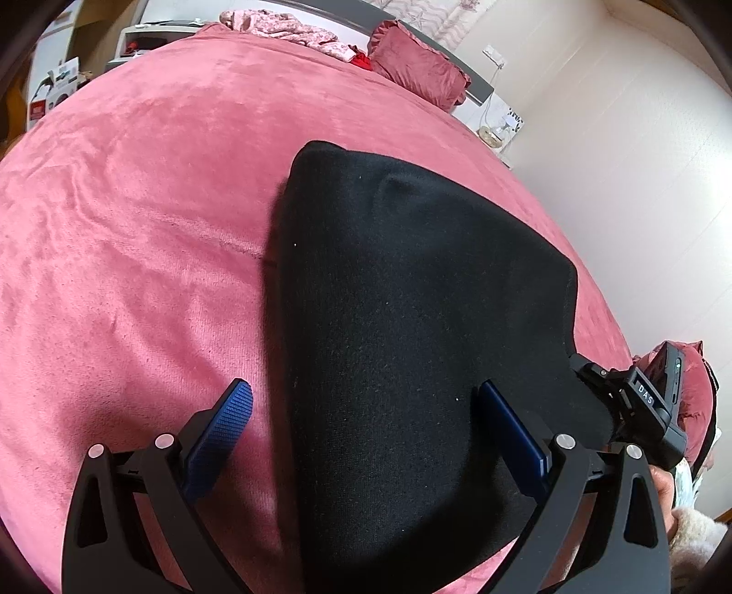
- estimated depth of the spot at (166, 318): 4.1 inches
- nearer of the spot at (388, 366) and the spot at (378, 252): the spot at (388, 366)
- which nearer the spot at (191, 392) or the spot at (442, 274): the spot at (191, 392)
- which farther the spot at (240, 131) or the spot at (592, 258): the spot at (592, 258)
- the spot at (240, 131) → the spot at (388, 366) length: 9.3 inches
